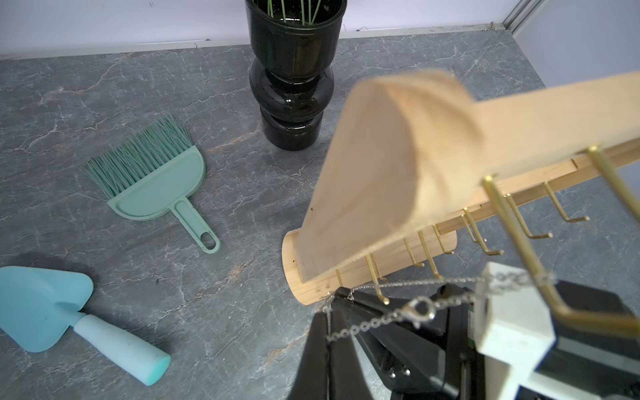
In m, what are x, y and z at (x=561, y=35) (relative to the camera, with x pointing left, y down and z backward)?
(-0.539, -0.343, -0.507)

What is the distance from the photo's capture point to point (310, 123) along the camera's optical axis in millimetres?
306

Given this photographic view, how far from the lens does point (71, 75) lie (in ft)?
1.11

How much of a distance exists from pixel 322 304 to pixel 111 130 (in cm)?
37.2

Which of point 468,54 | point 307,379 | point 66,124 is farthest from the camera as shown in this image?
point 468,54

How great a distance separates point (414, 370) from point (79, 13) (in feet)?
1.93

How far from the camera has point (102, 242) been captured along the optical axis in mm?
272

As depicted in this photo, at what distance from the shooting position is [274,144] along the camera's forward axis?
344 mm

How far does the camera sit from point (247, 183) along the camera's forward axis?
1.061 ft

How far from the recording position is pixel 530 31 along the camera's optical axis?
55.6cm

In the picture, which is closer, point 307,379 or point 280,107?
point 307,379

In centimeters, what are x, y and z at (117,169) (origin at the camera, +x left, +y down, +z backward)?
(27.0, -3.4, -29.5)

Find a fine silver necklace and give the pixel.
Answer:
[375,322]

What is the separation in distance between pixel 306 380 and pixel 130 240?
0.32 metres

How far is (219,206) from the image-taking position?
0.31m

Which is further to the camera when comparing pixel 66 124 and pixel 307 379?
pixel 66 124

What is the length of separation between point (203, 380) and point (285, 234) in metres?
0.17

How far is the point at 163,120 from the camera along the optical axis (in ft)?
1.05
